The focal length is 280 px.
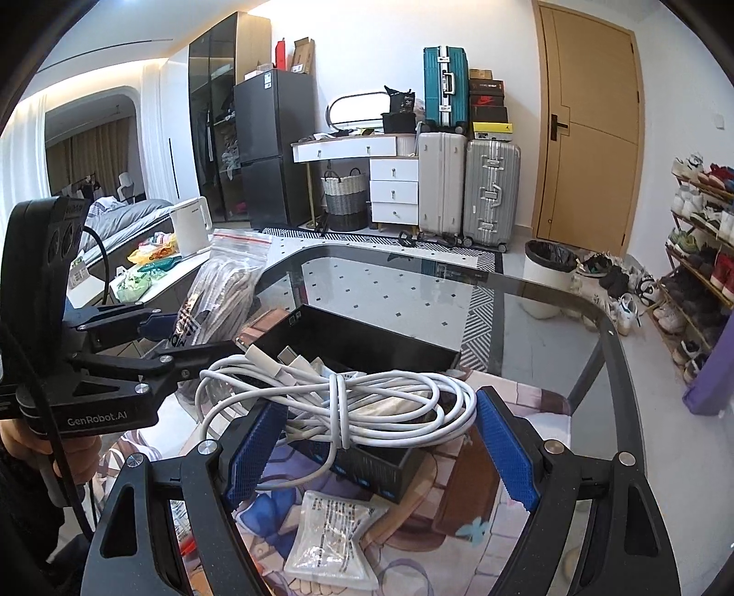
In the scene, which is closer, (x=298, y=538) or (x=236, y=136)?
(x=298, y=538)

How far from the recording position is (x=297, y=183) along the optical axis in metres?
2.082

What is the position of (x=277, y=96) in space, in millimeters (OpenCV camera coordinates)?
(-798, -1704, 1559)

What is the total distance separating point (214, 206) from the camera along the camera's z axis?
2485 millimetres

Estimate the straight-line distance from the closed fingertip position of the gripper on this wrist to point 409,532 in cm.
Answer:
13.6

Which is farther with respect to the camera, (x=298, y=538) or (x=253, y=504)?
(x=253, y=504)

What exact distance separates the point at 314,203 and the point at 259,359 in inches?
95.85

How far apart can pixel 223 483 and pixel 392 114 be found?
200.3cm

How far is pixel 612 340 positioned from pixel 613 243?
2.203m

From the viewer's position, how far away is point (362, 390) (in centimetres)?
11.4

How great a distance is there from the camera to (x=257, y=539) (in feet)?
0.512

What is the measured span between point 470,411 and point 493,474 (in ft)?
0.510

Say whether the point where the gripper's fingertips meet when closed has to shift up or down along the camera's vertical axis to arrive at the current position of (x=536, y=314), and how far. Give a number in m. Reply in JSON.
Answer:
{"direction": "up", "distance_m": 0.042}

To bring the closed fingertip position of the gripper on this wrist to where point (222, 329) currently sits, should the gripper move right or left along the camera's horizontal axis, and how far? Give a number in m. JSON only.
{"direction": "left", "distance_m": 0.093}

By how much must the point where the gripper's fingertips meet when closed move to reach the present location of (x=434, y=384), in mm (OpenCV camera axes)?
(22, -7, -9)

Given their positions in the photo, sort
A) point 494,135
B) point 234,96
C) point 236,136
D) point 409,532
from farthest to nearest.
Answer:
1. point 236,136
2. point 234,96
3. point 494,135
4. point 409,532

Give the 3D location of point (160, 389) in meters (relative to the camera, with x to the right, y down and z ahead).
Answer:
(-0.102, 0.033, 0.097)

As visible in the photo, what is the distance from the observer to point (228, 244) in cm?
16.5

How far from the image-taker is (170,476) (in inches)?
2.04

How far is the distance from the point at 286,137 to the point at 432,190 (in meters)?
1.251

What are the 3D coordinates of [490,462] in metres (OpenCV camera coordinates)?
(0.098, 0.130, 0.215)

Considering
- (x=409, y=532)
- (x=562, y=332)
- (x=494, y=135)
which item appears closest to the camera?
(x=409, y=532)

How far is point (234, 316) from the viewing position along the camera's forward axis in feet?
0.490

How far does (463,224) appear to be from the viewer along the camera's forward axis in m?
1.773

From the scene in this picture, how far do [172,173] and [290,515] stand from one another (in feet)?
12.093

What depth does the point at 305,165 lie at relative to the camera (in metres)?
2.049
